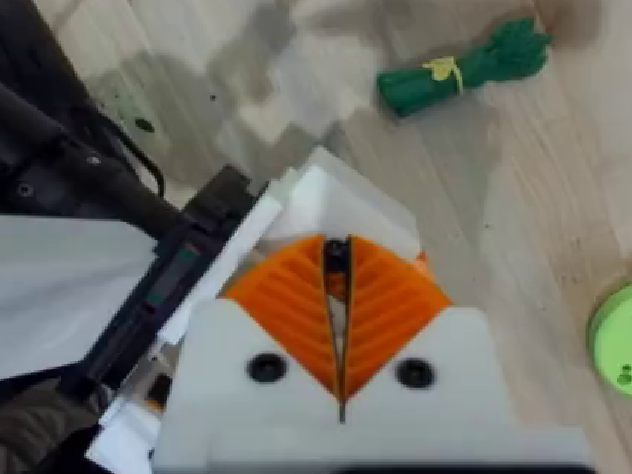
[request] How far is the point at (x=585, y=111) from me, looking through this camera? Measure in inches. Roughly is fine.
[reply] Approximately 13 inches.
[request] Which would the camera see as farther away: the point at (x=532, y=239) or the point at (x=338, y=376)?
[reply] The point at (x=532, y=239) is the more distant one.
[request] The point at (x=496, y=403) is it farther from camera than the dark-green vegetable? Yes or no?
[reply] no
